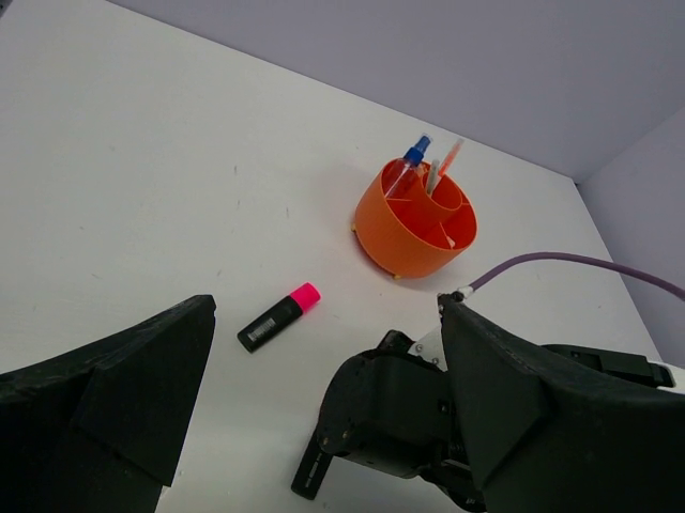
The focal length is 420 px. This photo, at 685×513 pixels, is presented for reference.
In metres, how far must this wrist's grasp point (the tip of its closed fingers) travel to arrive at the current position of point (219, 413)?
0.28

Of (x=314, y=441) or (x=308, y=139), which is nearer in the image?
(x=314, y=441)

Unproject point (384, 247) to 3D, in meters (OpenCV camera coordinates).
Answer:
(0.052, -0.016, 0.520)

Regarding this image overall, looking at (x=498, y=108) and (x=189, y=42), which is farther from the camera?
(x=498, y=108)

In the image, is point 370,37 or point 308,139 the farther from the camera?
point 370,37

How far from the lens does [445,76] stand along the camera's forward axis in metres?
0.76

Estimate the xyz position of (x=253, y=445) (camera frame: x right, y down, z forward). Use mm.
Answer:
(-82, 169, 382)

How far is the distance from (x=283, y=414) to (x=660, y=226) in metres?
0.87

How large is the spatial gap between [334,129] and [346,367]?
520mm

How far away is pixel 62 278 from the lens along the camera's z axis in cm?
38.3

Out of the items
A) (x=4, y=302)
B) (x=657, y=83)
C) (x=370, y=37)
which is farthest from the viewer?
(x=657, y=83)

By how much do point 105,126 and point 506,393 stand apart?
21.32 inches

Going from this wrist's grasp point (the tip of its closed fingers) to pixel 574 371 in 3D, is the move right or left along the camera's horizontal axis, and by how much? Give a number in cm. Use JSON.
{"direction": "right", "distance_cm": 5.2}

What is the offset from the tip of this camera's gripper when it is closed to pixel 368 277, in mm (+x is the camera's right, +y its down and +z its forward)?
(40, 5, 401)

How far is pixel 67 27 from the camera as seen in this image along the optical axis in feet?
1.79

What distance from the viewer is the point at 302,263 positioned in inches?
20.22

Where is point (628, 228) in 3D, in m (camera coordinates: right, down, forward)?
(0.626, -0.071, 0.909)

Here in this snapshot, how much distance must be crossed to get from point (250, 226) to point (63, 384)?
44.6 centimetres

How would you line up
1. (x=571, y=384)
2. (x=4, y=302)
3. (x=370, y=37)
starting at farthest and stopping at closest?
1. (x=370, y=37)
2. (x=4, y=302)
3. (x=571, y=384)

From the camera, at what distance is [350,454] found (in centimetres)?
22.6

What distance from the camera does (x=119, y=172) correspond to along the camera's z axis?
465 mm

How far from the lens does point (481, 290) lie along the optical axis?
0.64 meters

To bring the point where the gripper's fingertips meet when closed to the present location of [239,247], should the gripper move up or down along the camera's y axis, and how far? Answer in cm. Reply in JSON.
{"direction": "up", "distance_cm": 3.2}

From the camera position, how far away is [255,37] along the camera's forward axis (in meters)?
0.67

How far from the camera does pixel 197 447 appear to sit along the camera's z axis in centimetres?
36.1

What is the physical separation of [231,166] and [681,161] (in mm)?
881

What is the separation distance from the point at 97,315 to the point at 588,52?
2.794 feet
